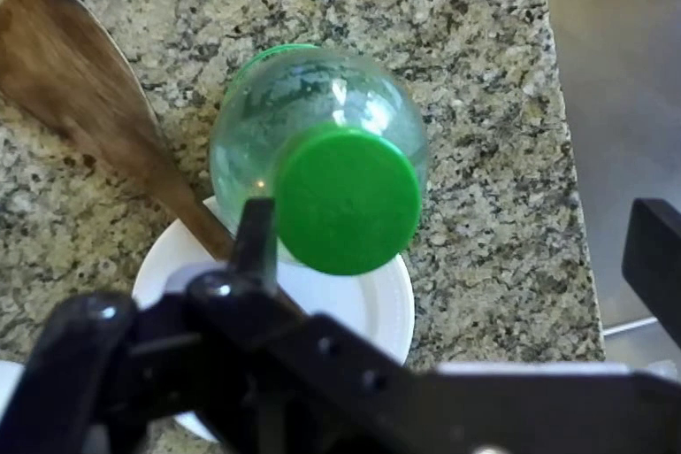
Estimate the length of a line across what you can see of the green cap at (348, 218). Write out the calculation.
Physical size ≈ 4.1 cm
Edges: (348, 127), (348, 274)
Size in pixels = 274 - 127 = 147 px
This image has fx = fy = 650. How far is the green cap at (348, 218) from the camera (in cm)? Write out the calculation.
Depth = focal length × physical size / size in pixels = 650 × 4.1 / 147 = 18.1 cm
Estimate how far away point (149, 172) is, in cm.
41.5
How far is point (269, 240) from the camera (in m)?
0.14
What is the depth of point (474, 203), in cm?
44.9
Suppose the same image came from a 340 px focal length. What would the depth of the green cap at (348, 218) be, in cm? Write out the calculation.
Depth = focal length × physical size / size in pixels = 340 × 4.1 / 147 = 9.5 cm
